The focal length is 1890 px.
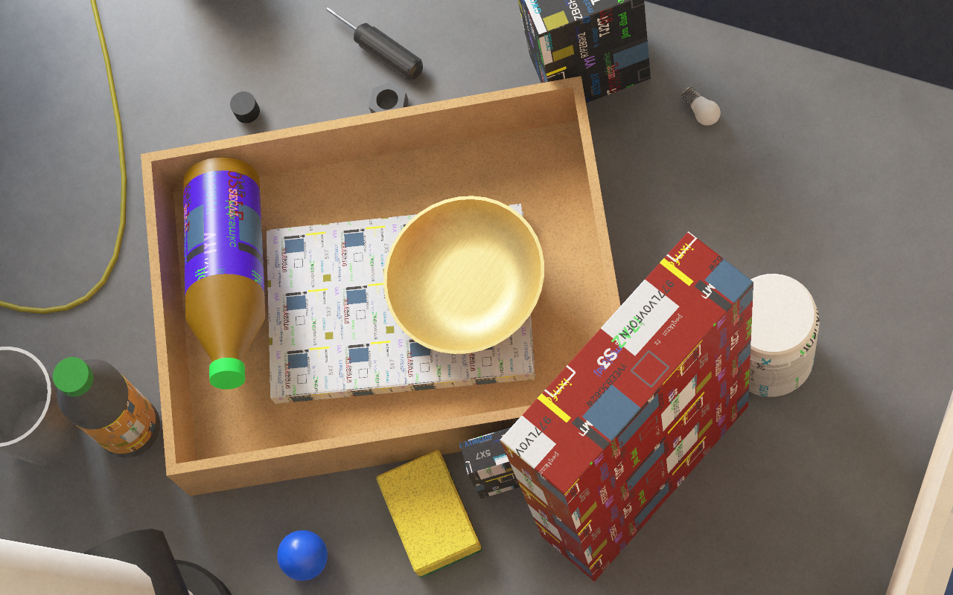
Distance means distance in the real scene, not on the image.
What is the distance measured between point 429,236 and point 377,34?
21.7 centimetres

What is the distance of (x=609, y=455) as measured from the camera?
1324 millimetres

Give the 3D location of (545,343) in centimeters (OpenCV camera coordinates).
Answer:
(6.1, 4.1, 166.5)

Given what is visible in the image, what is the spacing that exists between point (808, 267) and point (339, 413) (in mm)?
432

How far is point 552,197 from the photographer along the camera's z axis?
1710 mm

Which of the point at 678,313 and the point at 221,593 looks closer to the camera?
the point at 678,313

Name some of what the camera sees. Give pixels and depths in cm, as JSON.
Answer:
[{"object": "cup", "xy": [27, 407], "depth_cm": 170.4}, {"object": "sponge", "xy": [429, 514], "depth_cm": 160.2}]

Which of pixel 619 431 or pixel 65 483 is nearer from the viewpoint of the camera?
pixel 619 431

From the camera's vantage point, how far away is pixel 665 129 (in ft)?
5.648

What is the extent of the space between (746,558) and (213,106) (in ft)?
2.141

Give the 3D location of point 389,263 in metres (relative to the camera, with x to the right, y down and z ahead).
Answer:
(-0.076, -0.030, 1.663)

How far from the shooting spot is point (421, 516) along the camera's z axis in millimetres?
1602

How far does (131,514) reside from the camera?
1663mm

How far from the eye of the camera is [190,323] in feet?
5.336

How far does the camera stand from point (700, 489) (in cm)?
160.8

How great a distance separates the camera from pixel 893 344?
5.344 feet

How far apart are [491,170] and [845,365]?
364 mm

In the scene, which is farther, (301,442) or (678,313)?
(301,442)
